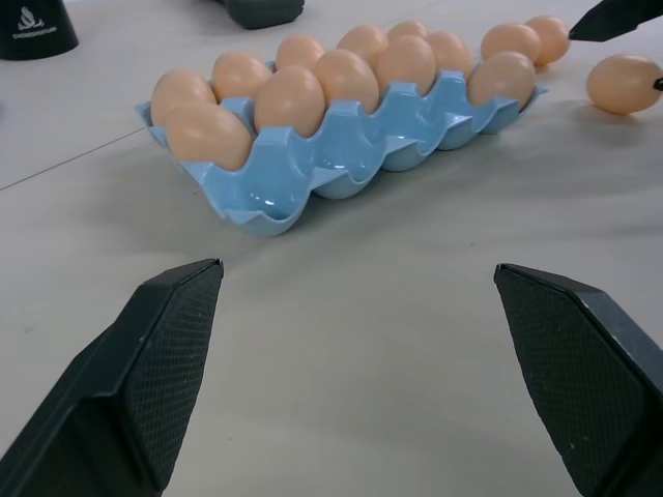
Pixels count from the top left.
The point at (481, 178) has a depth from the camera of 0.245m.
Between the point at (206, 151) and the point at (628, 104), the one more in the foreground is the point at (206, 151).
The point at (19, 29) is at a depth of 0.380m.
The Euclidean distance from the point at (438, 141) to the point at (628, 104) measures 0.157m.
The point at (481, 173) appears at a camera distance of 0.249m.
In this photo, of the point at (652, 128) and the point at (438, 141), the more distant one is the point at (652, 128).
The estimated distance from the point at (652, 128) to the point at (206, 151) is 0.294m.
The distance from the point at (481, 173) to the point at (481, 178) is 0.006m.
